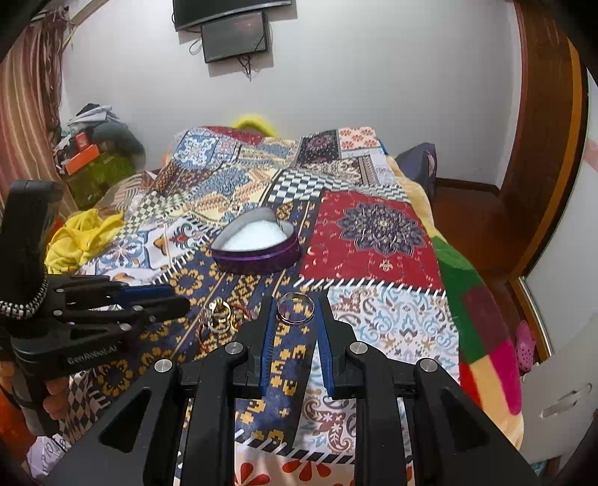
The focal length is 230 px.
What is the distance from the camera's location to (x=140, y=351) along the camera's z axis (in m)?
0.168

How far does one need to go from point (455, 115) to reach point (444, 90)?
0.677ft

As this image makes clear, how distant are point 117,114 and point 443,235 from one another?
249.5 centimetres

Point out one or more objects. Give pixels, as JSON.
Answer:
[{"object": "silver ring", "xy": [295, 308]}, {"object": "gold rings", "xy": [221, 316]}]

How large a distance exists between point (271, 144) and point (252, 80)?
2.540ft

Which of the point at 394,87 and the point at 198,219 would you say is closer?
the point at 198,219

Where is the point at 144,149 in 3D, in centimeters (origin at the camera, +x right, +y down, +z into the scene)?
(-117.2, -77.7, 144.5)

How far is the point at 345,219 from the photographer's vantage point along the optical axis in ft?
1.000

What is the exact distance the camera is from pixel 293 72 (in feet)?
3.600

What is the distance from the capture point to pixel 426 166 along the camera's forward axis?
1160 millimetres

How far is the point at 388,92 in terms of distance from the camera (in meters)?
1.114

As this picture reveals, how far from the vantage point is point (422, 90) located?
3.449 ft

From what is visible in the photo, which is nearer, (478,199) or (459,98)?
(459,98)

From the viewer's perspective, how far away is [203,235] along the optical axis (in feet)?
1.086

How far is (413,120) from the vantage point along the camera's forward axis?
3.972 ft

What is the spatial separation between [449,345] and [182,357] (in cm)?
23.1

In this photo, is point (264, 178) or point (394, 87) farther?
point (394, 87)

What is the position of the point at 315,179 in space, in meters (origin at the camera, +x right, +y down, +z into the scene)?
(0.045, -0.127, 0.419)
